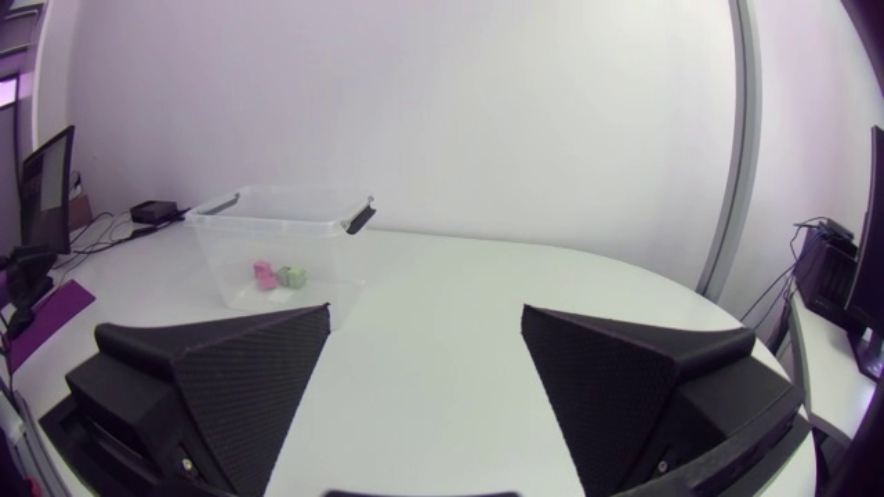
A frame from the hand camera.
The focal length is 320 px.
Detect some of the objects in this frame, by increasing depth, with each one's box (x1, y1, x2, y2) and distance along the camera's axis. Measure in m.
clear plastic bin: [185, 185, 374, 330], 0.355 m
green block: [276, 266, 307, 289], 0.410 m
pink block: [257, 273, 278, 290], 0.425 m

